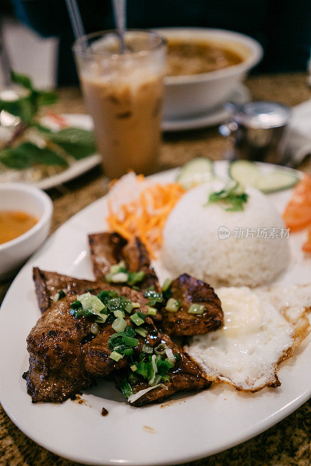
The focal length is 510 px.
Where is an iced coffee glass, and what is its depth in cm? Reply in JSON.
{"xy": [123, 97], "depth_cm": 47.4}
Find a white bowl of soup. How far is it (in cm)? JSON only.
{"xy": [204, 68], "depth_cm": 62.6}
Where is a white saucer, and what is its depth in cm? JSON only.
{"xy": [208, 116], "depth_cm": 62.3}
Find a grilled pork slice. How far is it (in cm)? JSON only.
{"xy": [74, 347], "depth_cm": 32.7}
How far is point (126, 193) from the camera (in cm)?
47.7
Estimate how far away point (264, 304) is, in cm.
36.2
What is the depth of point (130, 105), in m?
0.480
